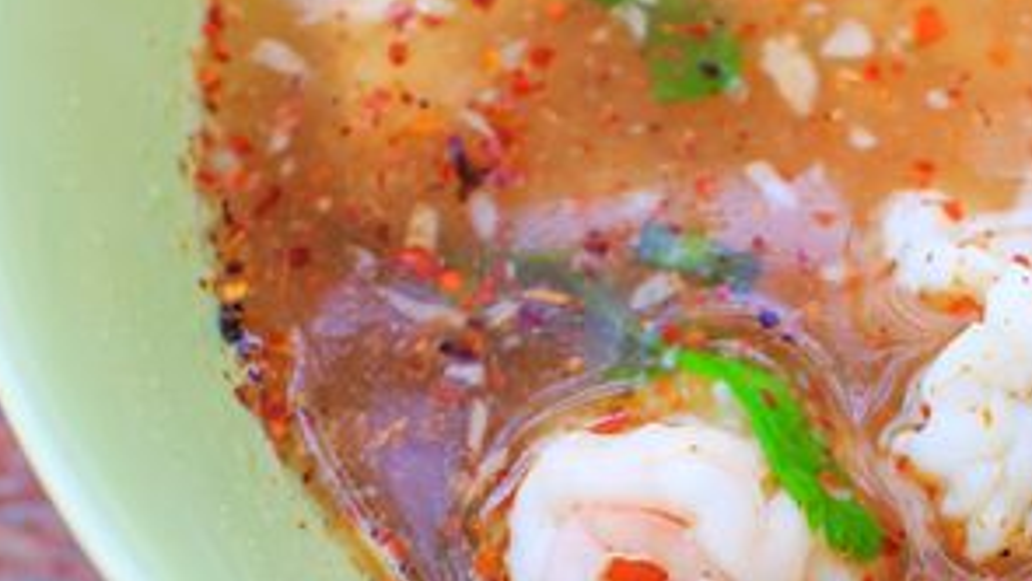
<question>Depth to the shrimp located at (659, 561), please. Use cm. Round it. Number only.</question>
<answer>22</answer>
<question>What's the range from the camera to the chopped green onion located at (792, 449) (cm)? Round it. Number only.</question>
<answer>23</answer>
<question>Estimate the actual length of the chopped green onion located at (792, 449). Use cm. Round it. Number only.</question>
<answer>2</answer>
